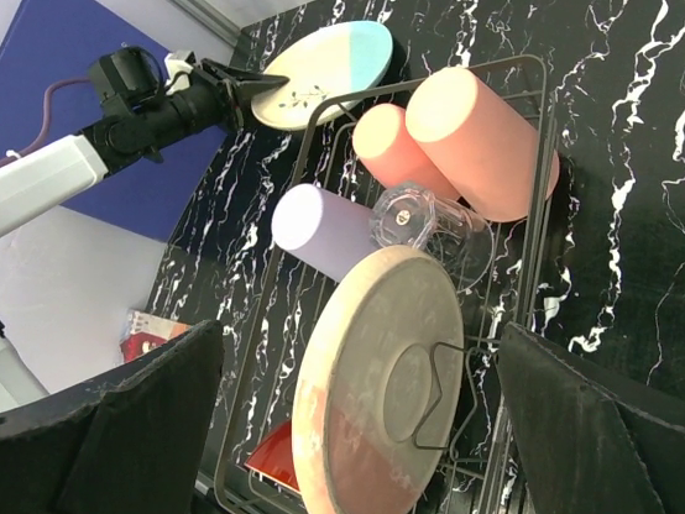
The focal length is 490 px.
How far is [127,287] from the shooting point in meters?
0.85

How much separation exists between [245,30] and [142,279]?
1.645 feet

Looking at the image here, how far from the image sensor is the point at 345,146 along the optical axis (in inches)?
25.05

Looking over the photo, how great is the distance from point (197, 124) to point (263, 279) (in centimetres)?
22.1

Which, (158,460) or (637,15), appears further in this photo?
(637,15)

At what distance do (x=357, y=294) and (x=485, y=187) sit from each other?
162mm

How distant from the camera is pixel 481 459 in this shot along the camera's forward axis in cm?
39.9

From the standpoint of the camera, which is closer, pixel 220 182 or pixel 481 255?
pixel 481 255

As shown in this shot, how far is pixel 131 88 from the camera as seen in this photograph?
57.8 centimetres

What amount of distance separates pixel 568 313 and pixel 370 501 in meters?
0.22

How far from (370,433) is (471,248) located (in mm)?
190

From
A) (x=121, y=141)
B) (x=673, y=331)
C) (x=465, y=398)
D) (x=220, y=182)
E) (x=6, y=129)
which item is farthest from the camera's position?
(x=220, y=182)

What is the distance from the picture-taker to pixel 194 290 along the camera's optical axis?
764 millimetres

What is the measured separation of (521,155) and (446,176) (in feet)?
0.19

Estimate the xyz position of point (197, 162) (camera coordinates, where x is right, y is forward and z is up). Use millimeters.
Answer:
(-245, 831, 159)

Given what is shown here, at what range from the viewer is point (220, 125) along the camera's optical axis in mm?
686

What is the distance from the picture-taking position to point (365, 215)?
43.6 centimetres

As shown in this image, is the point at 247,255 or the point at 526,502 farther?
the point at 247,255

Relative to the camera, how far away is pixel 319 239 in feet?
1.32

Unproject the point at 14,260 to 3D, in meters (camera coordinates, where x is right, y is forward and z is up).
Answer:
(-0.483, 0.725, -0.005)

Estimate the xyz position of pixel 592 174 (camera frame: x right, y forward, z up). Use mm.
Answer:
(219, 415, 72)

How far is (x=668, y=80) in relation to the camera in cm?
39.8

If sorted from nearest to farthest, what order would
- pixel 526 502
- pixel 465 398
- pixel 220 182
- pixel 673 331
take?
pixel 673 331 → pixel 526 502 → pixel 465 398 → pixel 220 182
